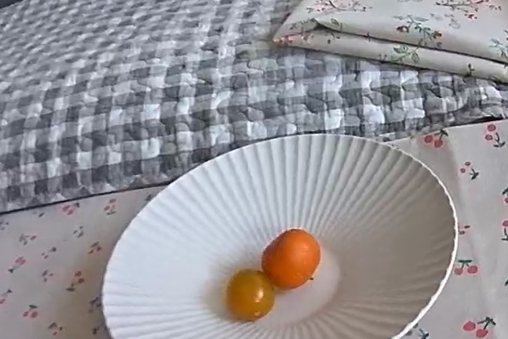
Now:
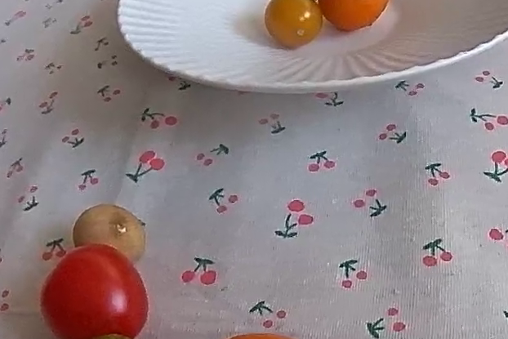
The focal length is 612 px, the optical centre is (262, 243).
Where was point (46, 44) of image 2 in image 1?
[47, 301]
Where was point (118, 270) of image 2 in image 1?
out of view
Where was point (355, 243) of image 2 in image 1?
out of view
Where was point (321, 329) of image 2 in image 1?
out of view
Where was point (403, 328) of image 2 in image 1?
out of view
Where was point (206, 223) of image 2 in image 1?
out of view
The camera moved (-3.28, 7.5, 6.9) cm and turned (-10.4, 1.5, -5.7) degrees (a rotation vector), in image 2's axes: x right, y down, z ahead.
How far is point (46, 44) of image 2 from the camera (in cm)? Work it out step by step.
Same point in image 1: (47, 301)
Lens distortion: too large to triangulate
Depth by eye ≈ 36.1 cm
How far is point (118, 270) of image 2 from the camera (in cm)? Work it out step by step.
Same point in image 1: out of view, so can't triangulate
Depth by eye ≈ 20.4 cm
